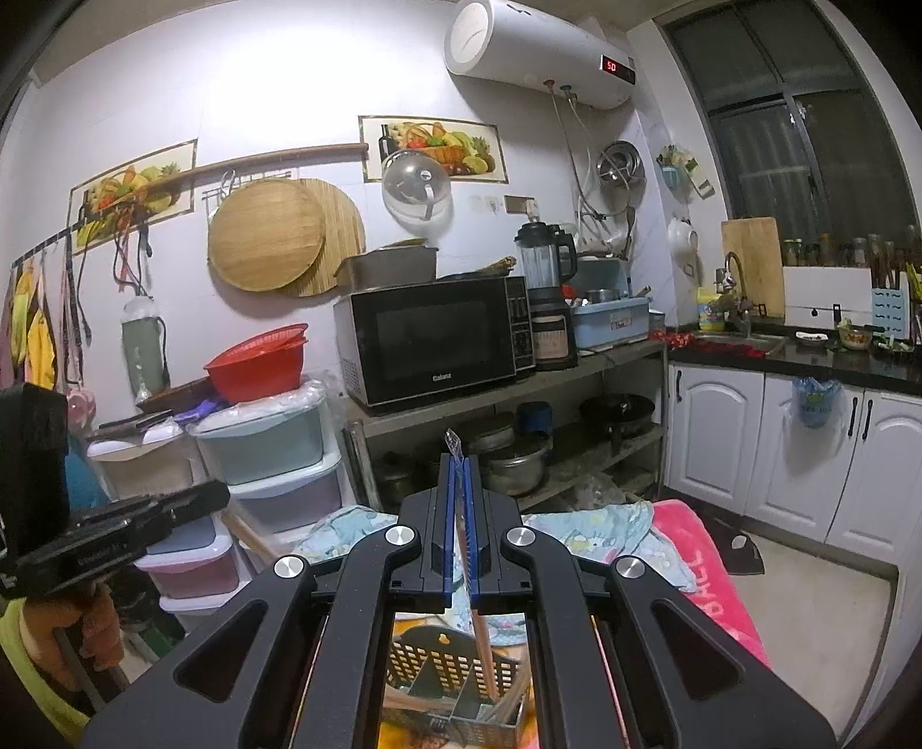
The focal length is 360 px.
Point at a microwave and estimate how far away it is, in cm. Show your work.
Position in the image: (433, 340)
Endpoints: (426, 282), (444, 398)
Apparent size = √((444 - 426)² + (398 - 282)²) = 117 px
Real size ≈ 28.1 cm
Depth = focal length × real size / apparent size = 360 × 28.1 / 117 = 86.5 cm
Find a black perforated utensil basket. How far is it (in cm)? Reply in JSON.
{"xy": [456, 672], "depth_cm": 28.1}
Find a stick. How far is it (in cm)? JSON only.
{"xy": [248, 536], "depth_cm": 18.1}
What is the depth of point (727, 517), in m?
1.047
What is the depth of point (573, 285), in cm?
121.5
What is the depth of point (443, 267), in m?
1.202
